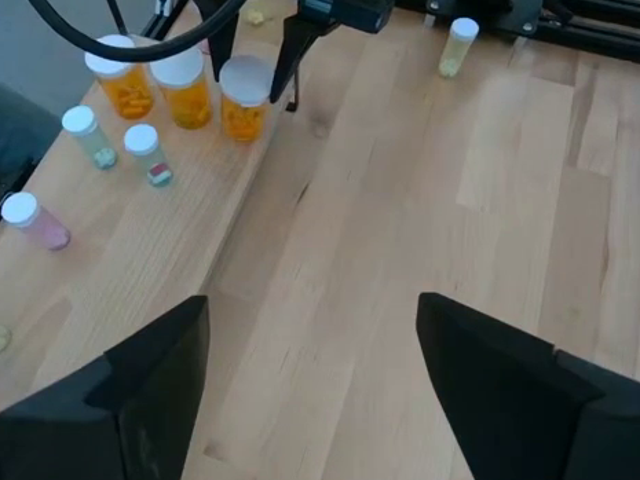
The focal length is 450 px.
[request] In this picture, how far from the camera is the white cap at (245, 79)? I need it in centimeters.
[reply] 35.5
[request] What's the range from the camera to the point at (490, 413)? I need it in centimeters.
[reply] 8.2
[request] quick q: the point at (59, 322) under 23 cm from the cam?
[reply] no
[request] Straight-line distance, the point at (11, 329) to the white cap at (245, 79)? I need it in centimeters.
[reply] 27.9
